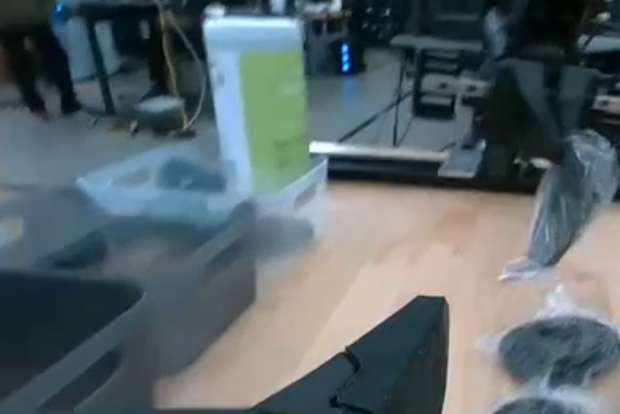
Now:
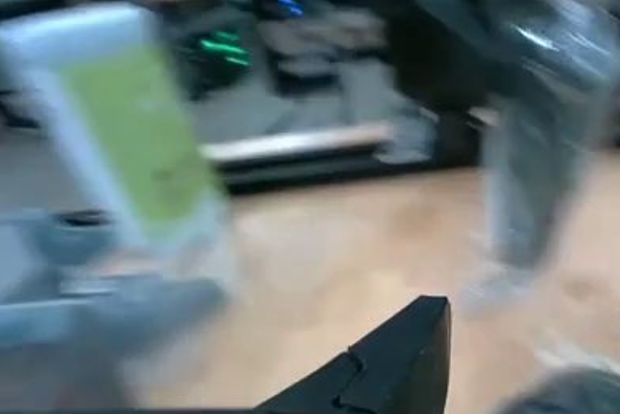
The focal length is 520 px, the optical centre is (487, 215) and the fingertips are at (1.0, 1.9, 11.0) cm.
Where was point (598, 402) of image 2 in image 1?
[587, 334]
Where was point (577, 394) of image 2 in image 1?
[571, 326]
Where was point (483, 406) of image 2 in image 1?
[501, 329]
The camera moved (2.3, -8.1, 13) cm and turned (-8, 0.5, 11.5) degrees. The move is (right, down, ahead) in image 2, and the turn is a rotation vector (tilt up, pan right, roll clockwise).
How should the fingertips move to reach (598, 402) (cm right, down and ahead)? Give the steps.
Same point in image 1: (587, 334)
Lens distortion: small
Without the rotation = (587, 334) rotated by (8, -0.5, -11.5) degrees = (595, 239)
Disparity in y = 239 − 402 = -163 px
Pixels from centre = 239 − 215 = 24 px
Depth = (focal length × move down − pixels from centre × move ahead) ÷ disparity = (520 × (-8.1) − 24 × 13) ÷ (-163) = (-4212 − 312) ÷ (-163) = -4524 ÷ (-163) = 27.8 cm
Right of the camera = (x − centre x) × depth ÷ focal length = (598 − 487) × 27.8 ÷ 520 = 5.9 cm
Down from the camera = (y − centre y) × depth ÷ focal length = (402 − 215) × 27.8 ÷ 520 = 10.0 cm
From the fingertips = (right, down, depth) − fingertips = (5.9, 10.0, 27.8) − (1.0, 1.9, 11.0) = (4.9, 8.1, 16.8) cm
Between the fingers? no
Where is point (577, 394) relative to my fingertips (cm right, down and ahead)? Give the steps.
Same point in image 1: (571, 326)
Lens distortion: small
Without the rotation = (571, 326) rotated by (8, -0.5, -11.5) degrees = (578, 234)
Disparity in y = 234 − 394 = -160 px
Pixels from centre = 234 − 215 = 19 px
Depth = (focal length × move down − pixels from centre × move ahead) ÷ disparity = (520 × (-8.1) − 19 × 13) ÷ (-160) = (-4212 − 247) ÷ (-160) = -4459 ÷ (-160) = 27.9 cm
Right of the camera = (x − centre x) × depth ÷ focal length = (577 − 487) × 27.9 ÷ 520 = 4.8 cm
Down from the camera = (y − centre y) × depth ÷ focal length = (394 − 215) × 27.9 ÷ 520 = 9.6 cm
From the fingertips = (right, down, depth) − fingertips = (4.8, 9.6, 27.9) − (1.0, 1.9, 11.0) = (3.8, 7.7, 16.9) cm
Between the fingers? no
